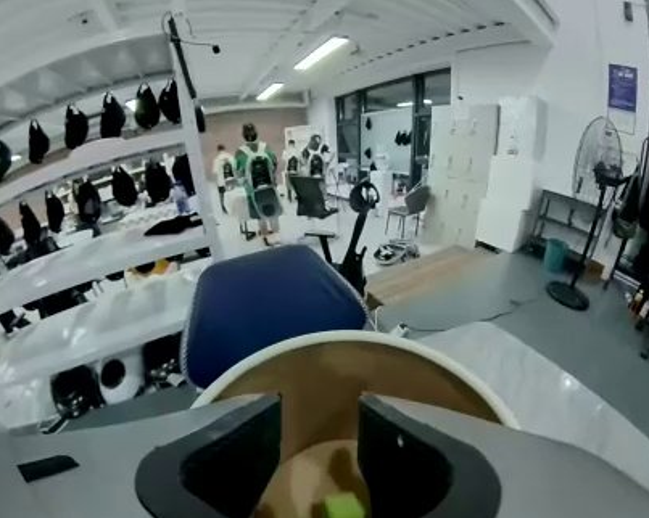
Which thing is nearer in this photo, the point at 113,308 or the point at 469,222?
the point at 113,308

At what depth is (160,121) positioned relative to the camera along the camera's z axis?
3.832 feet

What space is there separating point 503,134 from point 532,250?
4.486 feet

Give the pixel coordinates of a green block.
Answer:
(342,517)

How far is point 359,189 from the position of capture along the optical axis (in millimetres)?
1337

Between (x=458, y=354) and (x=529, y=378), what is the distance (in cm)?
12.3

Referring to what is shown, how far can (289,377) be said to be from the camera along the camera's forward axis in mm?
160

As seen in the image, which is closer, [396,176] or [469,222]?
[469,222]

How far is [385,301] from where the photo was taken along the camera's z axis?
1925 millimetres

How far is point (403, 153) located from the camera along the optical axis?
4.33m

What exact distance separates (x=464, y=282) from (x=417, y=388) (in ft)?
6.90

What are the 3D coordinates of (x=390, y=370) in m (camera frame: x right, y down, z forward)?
(0.047, 0.078, 0.157)

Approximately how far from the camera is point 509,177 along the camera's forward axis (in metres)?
2.20

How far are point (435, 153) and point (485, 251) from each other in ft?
4.73

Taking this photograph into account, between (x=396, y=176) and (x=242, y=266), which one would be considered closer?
(x=242, y=266)

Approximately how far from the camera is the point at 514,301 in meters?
1.60

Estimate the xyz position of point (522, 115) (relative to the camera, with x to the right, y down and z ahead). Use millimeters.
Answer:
(2067, -1548, 1964)

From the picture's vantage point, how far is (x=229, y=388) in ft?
0.42
